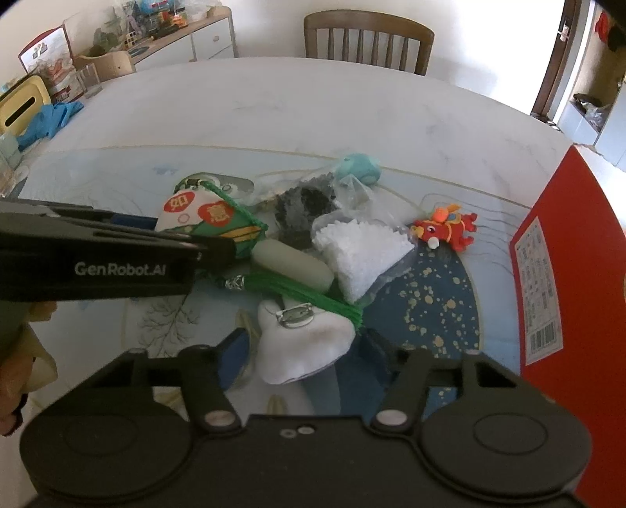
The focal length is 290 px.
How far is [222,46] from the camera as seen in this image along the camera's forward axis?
84.9 centimetres

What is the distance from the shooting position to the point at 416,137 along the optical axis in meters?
0.281

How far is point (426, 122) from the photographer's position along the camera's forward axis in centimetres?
29.9

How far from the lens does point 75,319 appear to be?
0.569 ft

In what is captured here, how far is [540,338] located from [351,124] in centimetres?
27.4

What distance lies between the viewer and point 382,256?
176 millimetres

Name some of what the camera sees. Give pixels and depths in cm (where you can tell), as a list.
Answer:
- sachet (203, 219): 16.9 cm
- red dragon toy (446, 230): 19.7 cm
- dark bag (301, 207): 18.8 cm
- red box (567, 254)
- pale green roll (289, 262): 16.8 cm
- green tassel (297, 293): 16.0 cm

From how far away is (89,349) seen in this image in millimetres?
162

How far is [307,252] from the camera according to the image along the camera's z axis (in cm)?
17.6

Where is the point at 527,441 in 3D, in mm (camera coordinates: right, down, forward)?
(46, 36, 39)

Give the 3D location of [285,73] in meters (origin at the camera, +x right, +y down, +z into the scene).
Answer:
(-0.034, -0.303, 0.380)

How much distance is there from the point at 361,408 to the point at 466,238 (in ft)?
0.469

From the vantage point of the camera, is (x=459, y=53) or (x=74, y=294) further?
(x=459, y=53)

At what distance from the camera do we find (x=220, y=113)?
31.7 cm

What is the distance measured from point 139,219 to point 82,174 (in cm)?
21.7

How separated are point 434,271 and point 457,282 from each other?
0.019 m

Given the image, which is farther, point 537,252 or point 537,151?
point 537,151

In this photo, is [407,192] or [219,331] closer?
[219,331]
